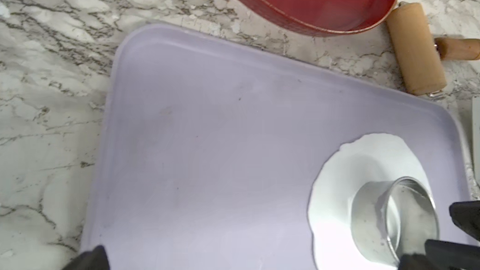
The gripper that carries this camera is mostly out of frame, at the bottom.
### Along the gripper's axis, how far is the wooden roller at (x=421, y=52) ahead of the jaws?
261 mm

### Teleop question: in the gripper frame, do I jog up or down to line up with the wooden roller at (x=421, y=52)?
down

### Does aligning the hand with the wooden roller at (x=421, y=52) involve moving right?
yes

